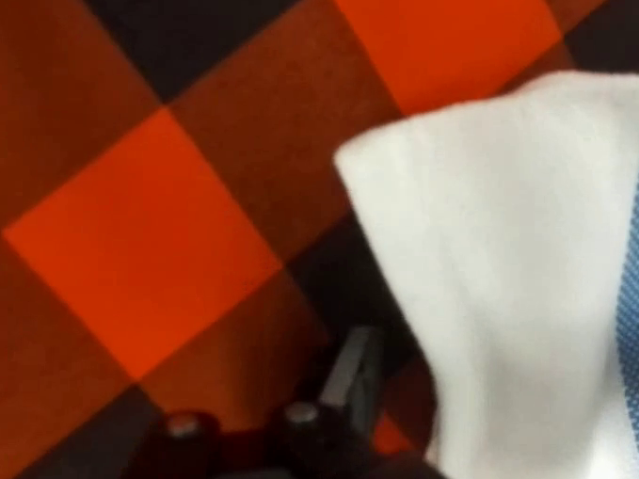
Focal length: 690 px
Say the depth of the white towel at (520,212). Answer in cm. 14.5 cm.
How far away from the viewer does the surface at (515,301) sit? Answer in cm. 15.1 cm.
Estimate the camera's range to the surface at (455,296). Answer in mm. 150 mm.
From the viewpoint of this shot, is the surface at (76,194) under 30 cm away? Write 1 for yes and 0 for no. 1
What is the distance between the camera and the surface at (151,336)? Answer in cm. 15.4 cm.
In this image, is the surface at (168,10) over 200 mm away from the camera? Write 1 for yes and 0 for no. 0
